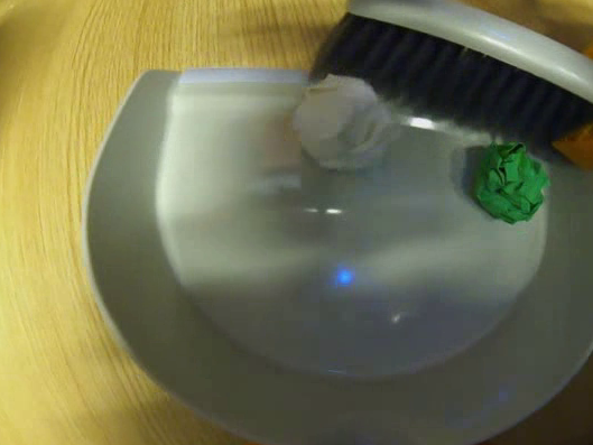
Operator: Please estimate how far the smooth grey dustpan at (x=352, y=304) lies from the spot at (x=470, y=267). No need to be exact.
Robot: The distance is about 2 inches.
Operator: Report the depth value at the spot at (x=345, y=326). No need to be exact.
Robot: That's 6 inches.
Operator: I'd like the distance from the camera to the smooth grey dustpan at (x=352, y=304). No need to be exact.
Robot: Roughly 6 inches from the viewpoint.
